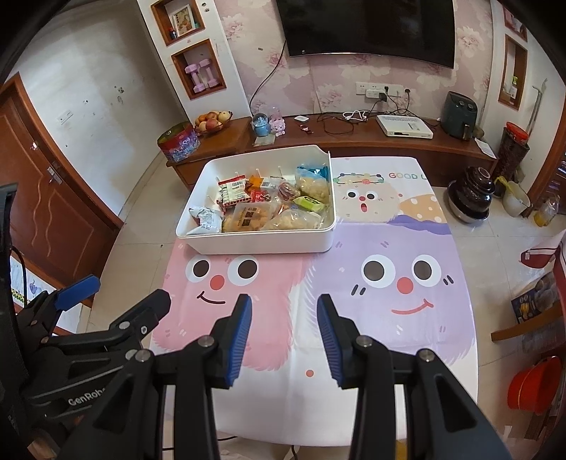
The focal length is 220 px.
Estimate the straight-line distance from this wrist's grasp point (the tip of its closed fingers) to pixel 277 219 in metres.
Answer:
0.24

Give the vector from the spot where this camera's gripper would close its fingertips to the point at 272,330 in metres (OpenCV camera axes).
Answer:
(-0.019, 0.111, 0.217)

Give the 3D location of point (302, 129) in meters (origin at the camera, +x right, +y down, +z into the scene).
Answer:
(0.115, -0.705, 1.204)

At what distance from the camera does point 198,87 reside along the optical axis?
1.08 metres

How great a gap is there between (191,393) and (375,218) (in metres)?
0.44

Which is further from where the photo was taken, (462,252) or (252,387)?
(462,252)

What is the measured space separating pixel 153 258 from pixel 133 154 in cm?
132.8

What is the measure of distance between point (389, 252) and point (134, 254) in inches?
69.56

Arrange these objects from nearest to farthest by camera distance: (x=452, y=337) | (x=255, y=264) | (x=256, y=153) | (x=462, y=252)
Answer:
1. (x=452, y=337)
2. (x=255, y=264)
3. (x=256, y=153)
4. (x=462, y=252)

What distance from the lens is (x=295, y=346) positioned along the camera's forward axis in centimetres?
32.4

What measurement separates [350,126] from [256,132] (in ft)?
1.91

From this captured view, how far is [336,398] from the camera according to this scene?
265 millimetres

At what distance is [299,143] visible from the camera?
1.12m

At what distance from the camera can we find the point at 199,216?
43.2cm

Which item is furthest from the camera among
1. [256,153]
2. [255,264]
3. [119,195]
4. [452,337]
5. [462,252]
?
[119,195]

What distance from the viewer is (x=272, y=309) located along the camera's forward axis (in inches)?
14.40

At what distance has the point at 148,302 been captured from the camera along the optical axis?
11.2cm

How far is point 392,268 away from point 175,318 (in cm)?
43.8

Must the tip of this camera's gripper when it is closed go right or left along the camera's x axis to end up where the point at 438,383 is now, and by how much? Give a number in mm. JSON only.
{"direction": "right", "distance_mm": 53}

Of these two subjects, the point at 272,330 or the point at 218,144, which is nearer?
the point at 272,330

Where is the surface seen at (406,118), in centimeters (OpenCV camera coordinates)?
(79.9, -81.4, 106.0)

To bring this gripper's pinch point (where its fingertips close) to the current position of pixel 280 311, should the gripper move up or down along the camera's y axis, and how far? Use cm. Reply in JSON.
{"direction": "down", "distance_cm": 8.1}

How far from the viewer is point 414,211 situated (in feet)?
1.35

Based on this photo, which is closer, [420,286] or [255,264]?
[420,286]

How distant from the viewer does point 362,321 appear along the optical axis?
0.32m

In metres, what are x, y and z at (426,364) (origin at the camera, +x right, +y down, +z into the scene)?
(0.052, 0.044, 0.056)

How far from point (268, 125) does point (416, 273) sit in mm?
1214
